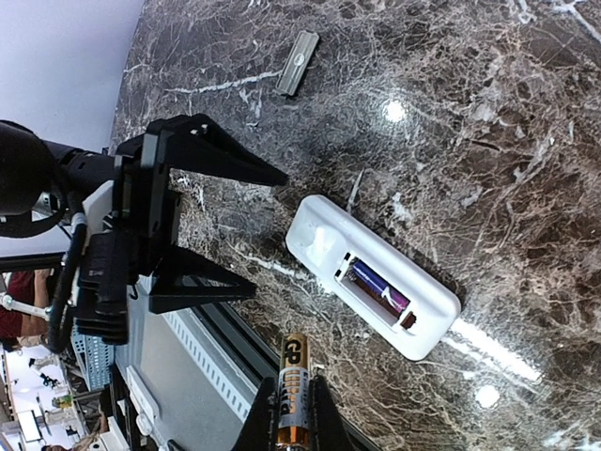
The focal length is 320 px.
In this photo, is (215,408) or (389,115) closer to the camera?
(389,115)

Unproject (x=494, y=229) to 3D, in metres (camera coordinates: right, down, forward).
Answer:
(0.113, 0.002, 0.156)

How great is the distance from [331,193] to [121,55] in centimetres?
62.2

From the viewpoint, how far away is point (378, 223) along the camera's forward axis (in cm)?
20.6

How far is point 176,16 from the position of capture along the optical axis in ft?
1.314

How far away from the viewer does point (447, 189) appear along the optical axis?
17.4 centimetres

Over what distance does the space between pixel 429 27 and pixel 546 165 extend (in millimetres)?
112

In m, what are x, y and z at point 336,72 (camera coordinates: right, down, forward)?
(0.034, -0.114, 0.220)

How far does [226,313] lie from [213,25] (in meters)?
0.336

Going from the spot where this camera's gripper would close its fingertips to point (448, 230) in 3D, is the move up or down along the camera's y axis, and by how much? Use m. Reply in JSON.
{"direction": "up", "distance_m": 0.049}

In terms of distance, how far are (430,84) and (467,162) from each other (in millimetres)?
54

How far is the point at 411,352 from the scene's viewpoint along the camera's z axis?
0.568 ft

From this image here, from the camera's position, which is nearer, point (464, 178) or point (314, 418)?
point (314, 418)

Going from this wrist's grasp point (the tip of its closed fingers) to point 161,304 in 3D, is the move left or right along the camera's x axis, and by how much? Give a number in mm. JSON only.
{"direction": "left", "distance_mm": 92}

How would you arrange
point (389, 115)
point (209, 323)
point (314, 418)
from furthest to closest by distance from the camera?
point (209, 323)
point (389, 115)
point (314, 418)

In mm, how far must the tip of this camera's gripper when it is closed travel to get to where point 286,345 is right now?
16

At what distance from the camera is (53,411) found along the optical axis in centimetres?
209.6

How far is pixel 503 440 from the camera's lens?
14.3 centimetres

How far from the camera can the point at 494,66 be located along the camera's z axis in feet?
0.474

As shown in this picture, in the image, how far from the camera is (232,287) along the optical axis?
0.750 feet

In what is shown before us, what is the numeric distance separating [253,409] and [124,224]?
0.150 metres

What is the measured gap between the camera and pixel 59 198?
17.6 centimetres

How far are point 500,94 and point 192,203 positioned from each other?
0.324 metres

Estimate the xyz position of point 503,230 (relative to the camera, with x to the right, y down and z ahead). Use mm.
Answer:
(117, 2, 152)

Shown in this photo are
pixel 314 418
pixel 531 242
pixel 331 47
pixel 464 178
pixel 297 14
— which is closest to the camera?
pixel 314 418

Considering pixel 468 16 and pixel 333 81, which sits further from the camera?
pixel 333 81

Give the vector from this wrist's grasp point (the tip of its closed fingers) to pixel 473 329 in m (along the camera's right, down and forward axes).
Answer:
(0.108, 0.009, 0.070)
